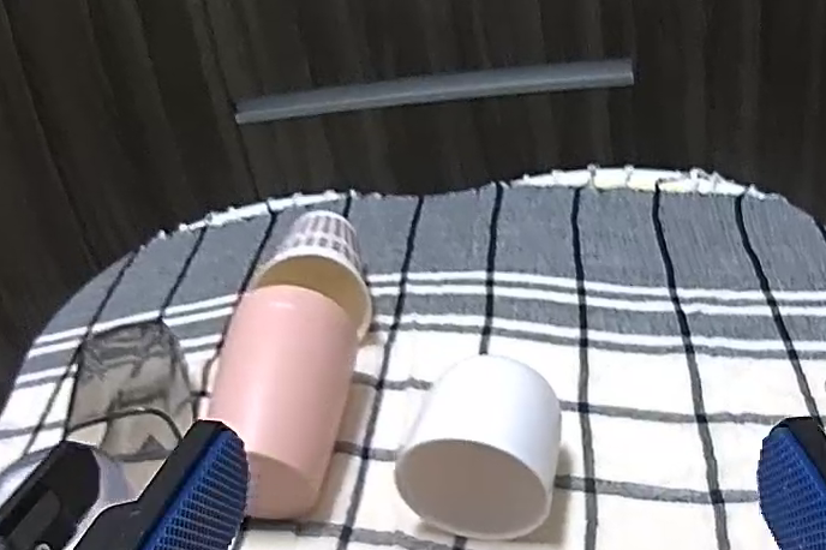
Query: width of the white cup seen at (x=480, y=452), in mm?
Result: 62 millimeters
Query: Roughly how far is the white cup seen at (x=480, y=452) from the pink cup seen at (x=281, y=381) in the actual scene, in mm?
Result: 113 millimeters
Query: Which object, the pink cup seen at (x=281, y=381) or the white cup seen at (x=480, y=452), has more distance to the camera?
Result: the pink cup
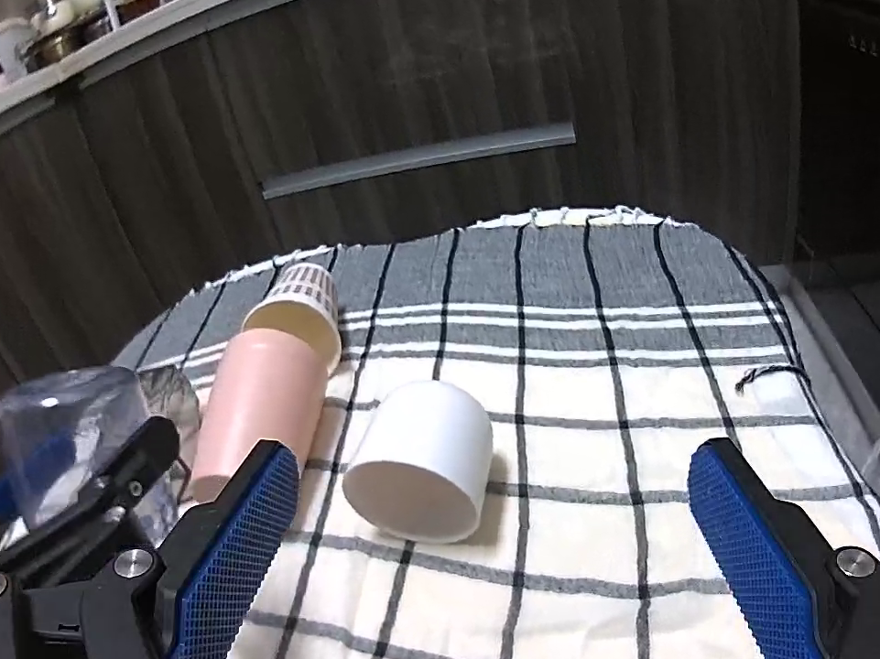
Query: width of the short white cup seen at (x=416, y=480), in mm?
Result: 62 millimeters
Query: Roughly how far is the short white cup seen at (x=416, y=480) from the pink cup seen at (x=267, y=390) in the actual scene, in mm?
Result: 119 millimeters
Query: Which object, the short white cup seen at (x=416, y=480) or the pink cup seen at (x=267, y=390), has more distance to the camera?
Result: the pink cup
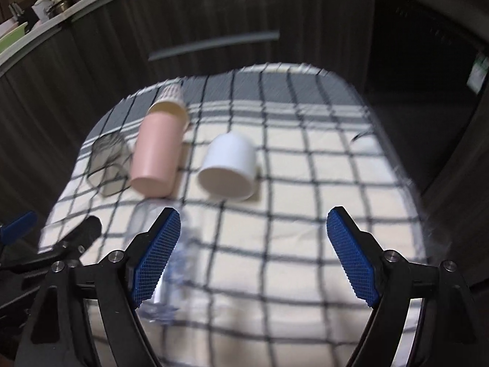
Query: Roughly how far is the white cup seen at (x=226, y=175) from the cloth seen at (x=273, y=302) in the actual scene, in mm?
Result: 143 millimeters
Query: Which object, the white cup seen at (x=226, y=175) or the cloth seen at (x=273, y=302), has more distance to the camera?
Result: the white cup
